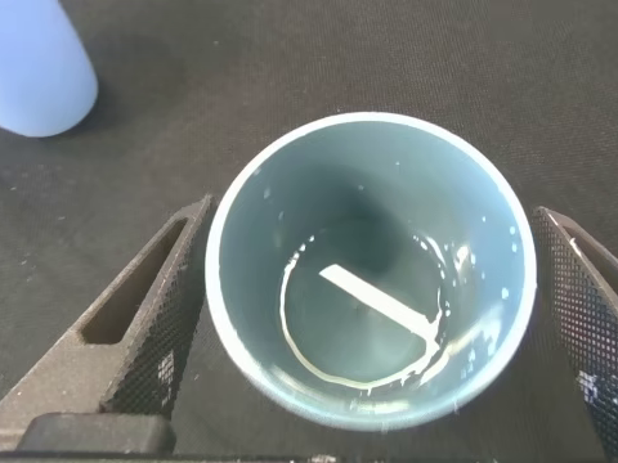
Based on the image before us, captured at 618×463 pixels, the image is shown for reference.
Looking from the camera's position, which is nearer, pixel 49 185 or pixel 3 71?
pixel 3 71

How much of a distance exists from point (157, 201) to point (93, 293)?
0.172 feet

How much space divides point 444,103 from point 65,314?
214 mm

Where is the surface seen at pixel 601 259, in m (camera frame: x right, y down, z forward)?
(0.081, 0.008, 0.109)

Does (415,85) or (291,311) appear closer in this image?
(291,311)

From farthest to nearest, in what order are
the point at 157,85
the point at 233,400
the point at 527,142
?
the point at 157,85, the point at 527,142, the point at 233,400

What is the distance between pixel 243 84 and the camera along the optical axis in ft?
0.768

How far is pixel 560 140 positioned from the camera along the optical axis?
207 millimetres

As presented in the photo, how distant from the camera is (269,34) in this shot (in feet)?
0.800

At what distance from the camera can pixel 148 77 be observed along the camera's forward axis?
240 millimetres

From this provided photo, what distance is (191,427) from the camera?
0.178m

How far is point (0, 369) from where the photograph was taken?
192 millimetres

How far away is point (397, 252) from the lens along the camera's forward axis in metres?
0.183

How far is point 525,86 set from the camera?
0.720 ft

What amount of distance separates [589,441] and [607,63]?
198 mm

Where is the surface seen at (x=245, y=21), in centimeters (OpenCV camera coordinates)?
(-3.7, -12.3, 24.8)

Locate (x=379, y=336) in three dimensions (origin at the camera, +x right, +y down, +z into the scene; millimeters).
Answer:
(31, 46, 181)

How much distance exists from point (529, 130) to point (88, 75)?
23.2cm

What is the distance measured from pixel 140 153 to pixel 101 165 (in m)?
0.021

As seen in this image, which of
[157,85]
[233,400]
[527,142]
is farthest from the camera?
[157,85]

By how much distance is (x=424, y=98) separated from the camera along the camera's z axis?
22.2 centimetres

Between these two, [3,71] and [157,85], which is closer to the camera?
[3,71]

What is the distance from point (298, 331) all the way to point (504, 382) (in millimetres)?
92
